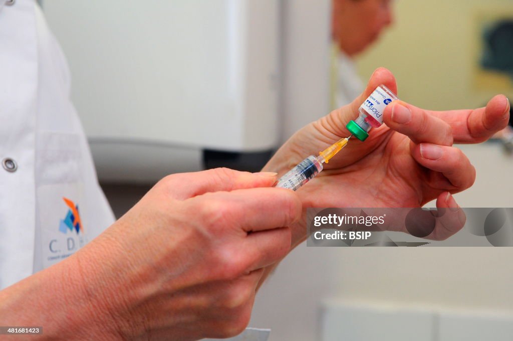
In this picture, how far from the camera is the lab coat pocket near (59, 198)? Approx. 500 mm.
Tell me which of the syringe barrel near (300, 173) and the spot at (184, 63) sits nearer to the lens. The syringe barrel near (300, 173).
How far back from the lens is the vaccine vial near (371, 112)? Approx. 403 mm.
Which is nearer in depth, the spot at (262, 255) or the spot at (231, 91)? The spot at (262, 255).
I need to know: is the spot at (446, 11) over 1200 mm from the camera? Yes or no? No.
